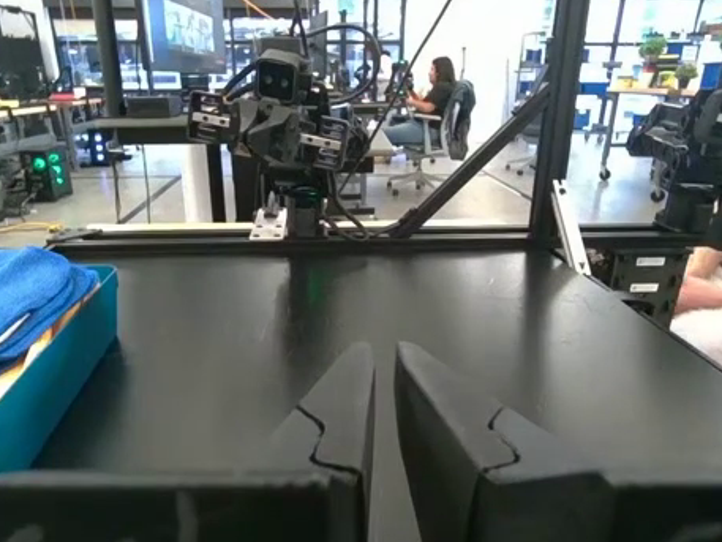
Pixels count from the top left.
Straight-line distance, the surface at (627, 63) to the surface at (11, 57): 5.26 metres.
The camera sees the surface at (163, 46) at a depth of 1.25 metres.
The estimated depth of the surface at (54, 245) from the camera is 0.72 metres.
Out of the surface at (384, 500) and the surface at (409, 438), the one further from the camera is the surface at (384, 500).
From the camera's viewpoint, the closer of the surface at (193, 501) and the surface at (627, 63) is the surface at (193, 501).
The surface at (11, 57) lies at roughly 4.17 metres from the camera.
